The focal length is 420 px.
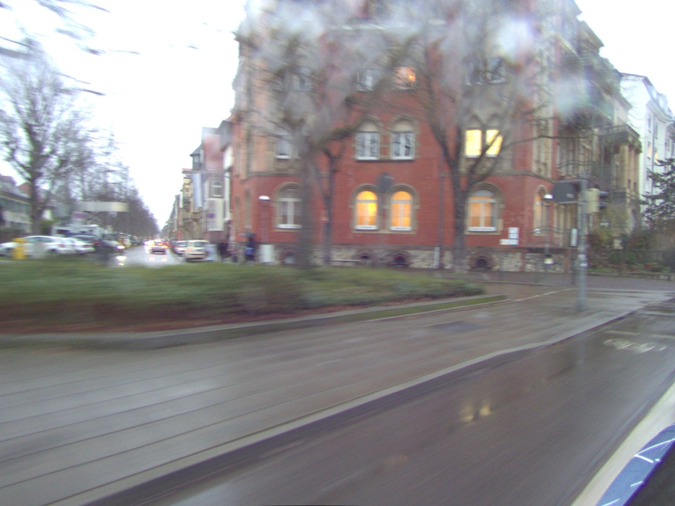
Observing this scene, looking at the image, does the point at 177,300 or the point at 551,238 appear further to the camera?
the point at 551,238

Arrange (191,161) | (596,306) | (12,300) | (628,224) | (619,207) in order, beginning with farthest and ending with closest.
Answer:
(191,161)
(628,224)
(619,207)
(596,306)
(12,300)

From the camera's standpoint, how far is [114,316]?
5.44 m

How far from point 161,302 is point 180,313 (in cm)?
46

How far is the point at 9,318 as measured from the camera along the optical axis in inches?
195

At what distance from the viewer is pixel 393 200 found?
24.9 m

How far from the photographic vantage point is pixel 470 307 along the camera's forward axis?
10.3m

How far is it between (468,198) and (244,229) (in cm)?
1393

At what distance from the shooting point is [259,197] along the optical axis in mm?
24390

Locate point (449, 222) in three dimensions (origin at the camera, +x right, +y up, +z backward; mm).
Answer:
(6283, 1621, -23923)

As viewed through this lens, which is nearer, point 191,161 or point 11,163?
point 11,163

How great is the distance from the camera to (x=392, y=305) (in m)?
8.60

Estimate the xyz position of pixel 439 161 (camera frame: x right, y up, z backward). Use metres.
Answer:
(5.77, 5.02, -24.14)

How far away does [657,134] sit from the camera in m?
47.0

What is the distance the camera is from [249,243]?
76.8 feet

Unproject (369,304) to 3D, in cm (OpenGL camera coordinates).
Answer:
(63, -98, -833)

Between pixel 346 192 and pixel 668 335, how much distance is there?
60.0 ft

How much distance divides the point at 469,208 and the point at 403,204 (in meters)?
3.65

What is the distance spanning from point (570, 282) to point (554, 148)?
1049cm

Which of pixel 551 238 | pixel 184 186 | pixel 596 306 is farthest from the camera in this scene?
pixel 184 186

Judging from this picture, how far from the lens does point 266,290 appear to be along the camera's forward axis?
276 inches

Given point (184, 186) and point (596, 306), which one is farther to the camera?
point (184, 186)

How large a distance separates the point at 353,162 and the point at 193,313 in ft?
65.1
